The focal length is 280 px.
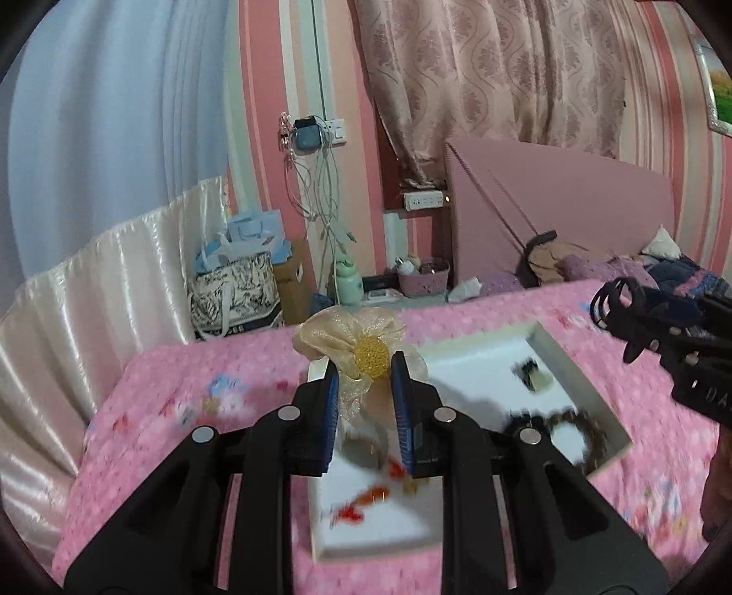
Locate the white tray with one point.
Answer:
(615, 436)

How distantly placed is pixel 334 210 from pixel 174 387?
2.650 feet

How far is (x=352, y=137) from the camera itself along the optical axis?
873 millimetres

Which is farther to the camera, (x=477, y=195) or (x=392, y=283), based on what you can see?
(x=392, y=283)

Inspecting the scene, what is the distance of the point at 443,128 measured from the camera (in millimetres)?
881

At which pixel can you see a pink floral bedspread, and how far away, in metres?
(197,412), 0.291 metres

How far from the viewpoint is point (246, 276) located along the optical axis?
64.2 centimetres

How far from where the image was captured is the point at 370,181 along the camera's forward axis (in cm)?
95.8

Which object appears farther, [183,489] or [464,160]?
[464,160]

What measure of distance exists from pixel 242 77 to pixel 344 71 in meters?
0.359

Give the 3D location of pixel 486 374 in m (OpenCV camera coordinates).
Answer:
(0.156, 0.107, 0.332)

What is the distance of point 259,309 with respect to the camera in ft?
2.182

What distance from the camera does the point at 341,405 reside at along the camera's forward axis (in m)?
0.108

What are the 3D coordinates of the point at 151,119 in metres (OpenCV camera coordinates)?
(-0.401, -0.321, 0.336)

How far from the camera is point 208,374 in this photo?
0.359 meters

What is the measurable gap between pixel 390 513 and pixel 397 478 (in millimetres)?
37

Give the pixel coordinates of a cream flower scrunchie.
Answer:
[357,341]

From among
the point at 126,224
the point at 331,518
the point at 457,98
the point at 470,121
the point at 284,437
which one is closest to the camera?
the point at 284,437

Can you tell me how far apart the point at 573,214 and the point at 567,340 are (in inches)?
38.38

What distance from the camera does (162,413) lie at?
0.942 ft
